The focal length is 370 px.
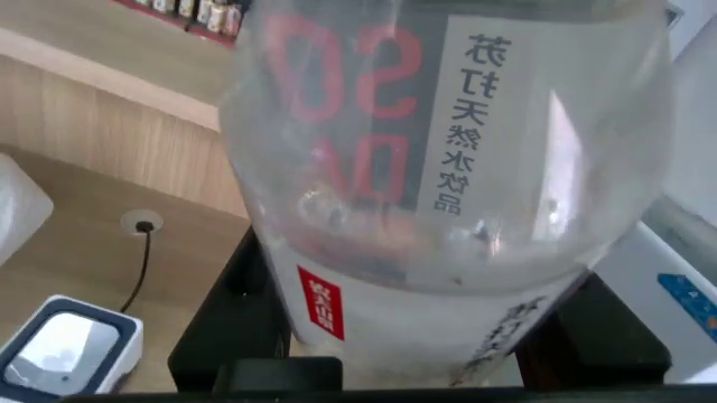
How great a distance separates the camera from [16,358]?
0.31 meters

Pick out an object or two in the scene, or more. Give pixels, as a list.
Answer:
- pale printed label panel (448, 168)

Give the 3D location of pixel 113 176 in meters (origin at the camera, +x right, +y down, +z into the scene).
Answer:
(-0.394, -0.036, 0.583)

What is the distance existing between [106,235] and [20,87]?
0.25 metres

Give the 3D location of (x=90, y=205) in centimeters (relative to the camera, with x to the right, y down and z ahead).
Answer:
(-38.8, 1.0, 52.2)

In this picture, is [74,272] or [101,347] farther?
[74,272]

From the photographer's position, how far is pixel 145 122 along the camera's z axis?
53.2 centimetres

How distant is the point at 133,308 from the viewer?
1.440 ft

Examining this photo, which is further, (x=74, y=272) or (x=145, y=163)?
(x=145, y=163)

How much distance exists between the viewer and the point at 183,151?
0.56 meters

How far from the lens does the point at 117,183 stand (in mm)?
578

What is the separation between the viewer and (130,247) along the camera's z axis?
1.636ft

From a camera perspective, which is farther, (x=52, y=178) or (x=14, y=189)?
(x=52, y=178)

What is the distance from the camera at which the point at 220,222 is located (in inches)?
23.80

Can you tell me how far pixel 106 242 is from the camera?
49.0cm

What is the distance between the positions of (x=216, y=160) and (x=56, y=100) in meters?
0.23

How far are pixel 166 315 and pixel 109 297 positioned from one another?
7.0 cm

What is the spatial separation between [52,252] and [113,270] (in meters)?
0.07
